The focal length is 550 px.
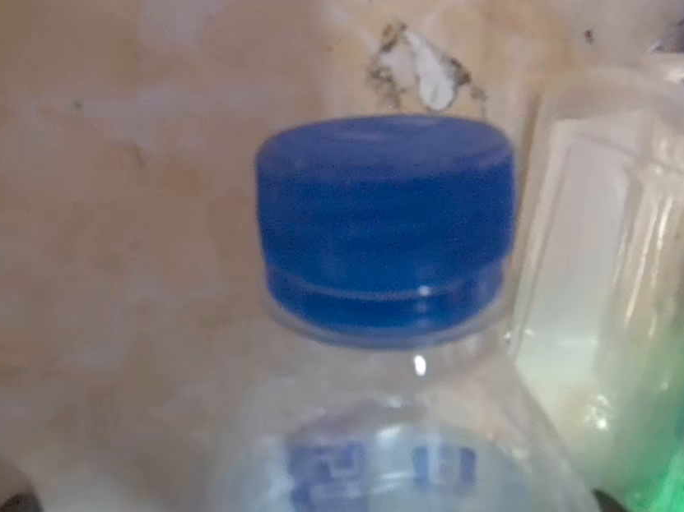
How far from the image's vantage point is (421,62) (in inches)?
4.09

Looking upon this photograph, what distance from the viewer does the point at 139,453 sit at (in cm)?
10.2

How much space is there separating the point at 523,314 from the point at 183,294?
79 mm

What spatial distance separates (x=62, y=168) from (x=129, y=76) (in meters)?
0.02

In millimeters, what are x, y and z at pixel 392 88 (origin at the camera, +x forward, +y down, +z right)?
(103, -30, 9)

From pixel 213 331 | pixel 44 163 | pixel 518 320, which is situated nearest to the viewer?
pixel 44 163

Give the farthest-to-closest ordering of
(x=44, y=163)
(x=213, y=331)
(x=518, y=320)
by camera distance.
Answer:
(x=518, y=320) → (x=213, y=331) → (x=44, y=163)

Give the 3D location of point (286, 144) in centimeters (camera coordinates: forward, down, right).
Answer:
(9.4, -1.8, -1.0)

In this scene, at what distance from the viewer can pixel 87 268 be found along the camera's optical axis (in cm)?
8.7

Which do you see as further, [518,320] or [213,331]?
[518,320]

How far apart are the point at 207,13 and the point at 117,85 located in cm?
1.8

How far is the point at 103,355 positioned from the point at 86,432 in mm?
14

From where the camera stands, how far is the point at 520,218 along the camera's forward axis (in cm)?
12.7

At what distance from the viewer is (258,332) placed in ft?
0.35

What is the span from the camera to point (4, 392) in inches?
3.43

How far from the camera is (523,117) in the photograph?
0.392 ft

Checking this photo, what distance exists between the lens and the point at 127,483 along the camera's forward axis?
0.337ft

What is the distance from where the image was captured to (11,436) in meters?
0.09

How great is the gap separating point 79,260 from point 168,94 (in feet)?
0.09

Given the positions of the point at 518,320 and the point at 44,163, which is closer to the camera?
the point at 44,163

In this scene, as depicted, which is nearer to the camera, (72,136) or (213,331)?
(72,136)

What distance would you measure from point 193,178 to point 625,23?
0.331 feet

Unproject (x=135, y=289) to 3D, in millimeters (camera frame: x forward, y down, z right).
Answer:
(92, 5, -35)
